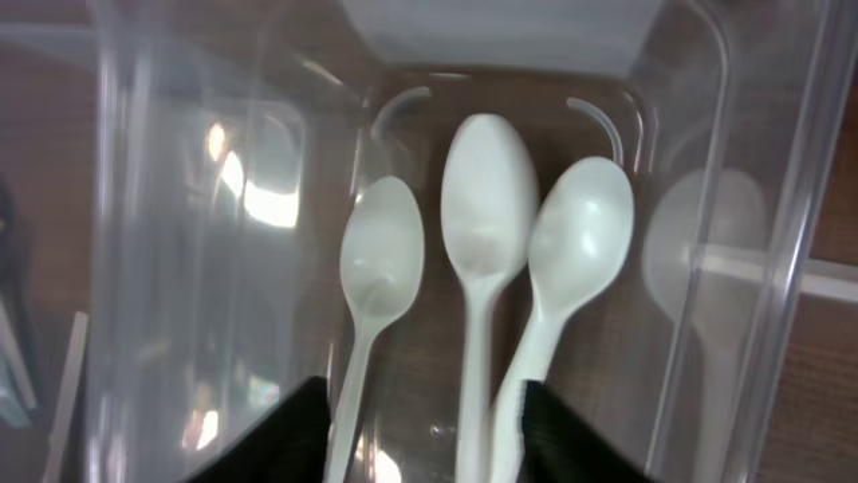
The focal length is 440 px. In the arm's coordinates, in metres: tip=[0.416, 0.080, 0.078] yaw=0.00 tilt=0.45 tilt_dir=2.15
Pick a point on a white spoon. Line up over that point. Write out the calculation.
White spoon: pixel (582, 230)
Where the gripper would land: (476, 318)
Offset right in the image ≈ 0.038 m
Offset up in the image ≈ 0.035 m
Image right, in the arm's axes = (cos(yaw), sin(yaw)) = (cos(0.00), sin(0.00)) = (1.000, 0.000)
Image up, in the arm's axes = (-sin(yaw), cos(yaw)) = (0.000, 1.000)
Move = offset right × image right + offset up × image up = 0.038 × (1.000, 0.000) + 0.035 × (0.000, 1.000) = (0.038, 0.035) m
Target = tip + move = (0.416, 0.080) + (0.038, 0.035) = (0.454, 0.115) m
Distance to move = √(0.038² + 0.035²) = 0.052 m
Lined up before moving (within 0.02 m)? 0.052 ≥ 0.02, so no
